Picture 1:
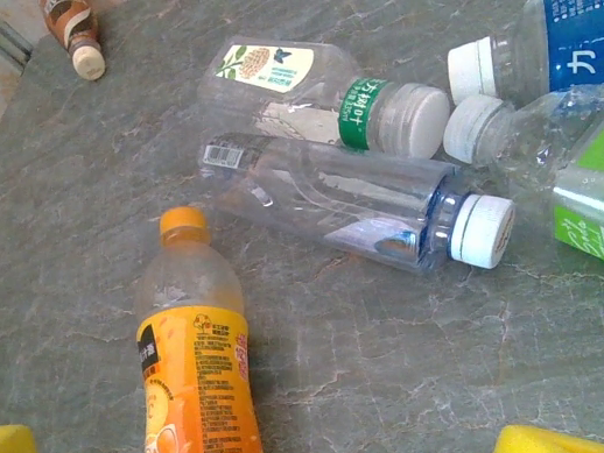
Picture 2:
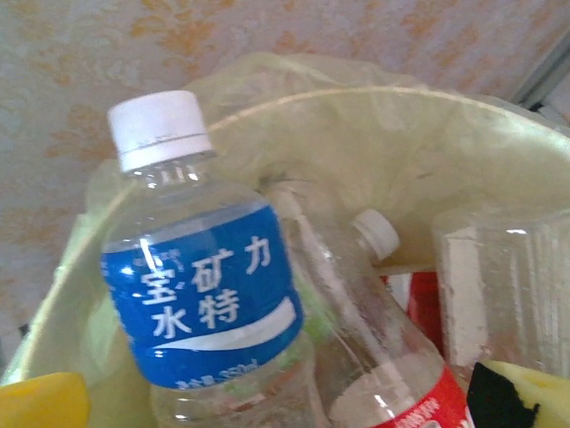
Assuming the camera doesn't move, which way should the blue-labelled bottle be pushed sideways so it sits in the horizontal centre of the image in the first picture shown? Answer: left
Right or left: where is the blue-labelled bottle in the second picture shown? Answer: left
